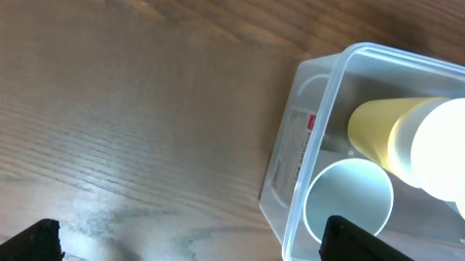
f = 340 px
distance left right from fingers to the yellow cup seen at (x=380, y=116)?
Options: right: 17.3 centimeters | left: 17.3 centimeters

right: 17.3 centimeters

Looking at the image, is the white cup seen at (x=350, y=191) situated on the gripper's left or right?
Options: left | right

right

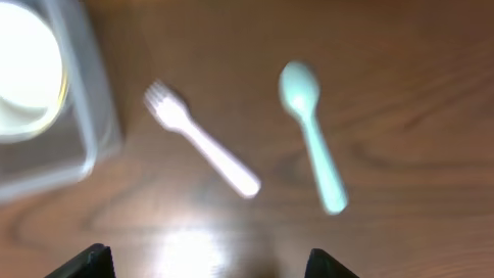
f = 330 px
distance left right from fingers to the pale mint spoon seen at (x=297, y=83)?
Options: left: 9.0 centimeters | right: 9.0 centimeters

right: 9.0 centimeters

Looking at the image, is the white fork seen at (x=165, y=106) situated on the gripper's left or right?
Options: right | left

left

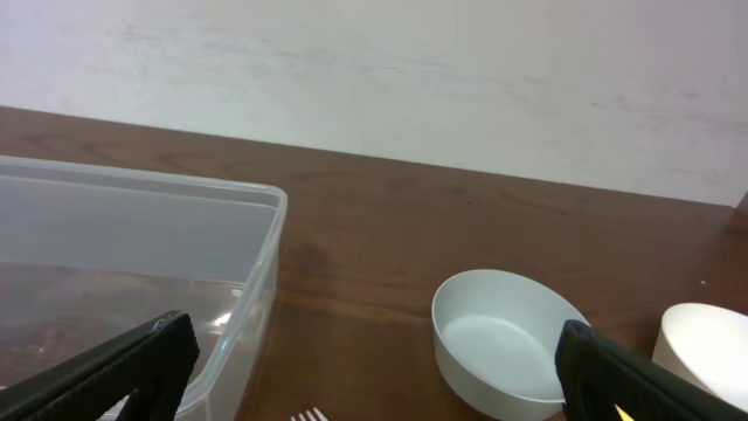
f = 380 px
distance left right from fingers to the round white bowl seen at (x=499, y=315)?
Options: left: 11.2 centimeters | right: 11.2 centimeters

right: 11.2 centimeters

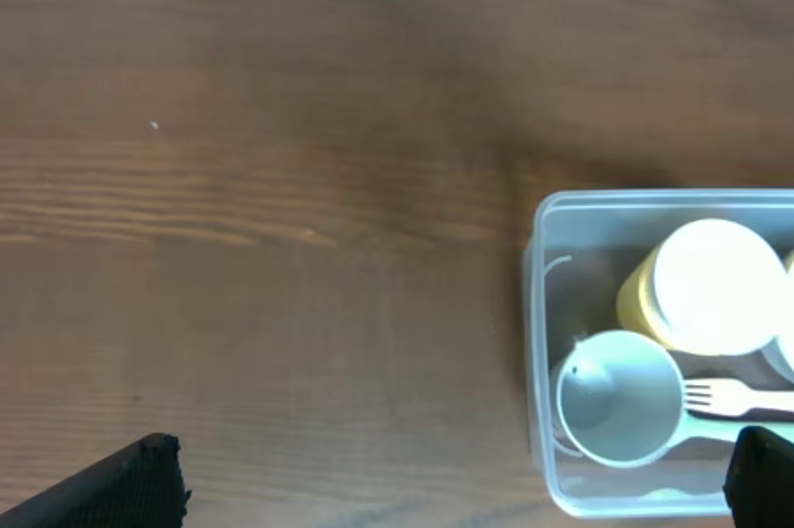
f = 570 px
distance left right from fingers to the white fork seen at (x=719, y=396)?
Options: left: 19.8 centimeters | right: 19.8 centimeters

right: 19.8 centimeters

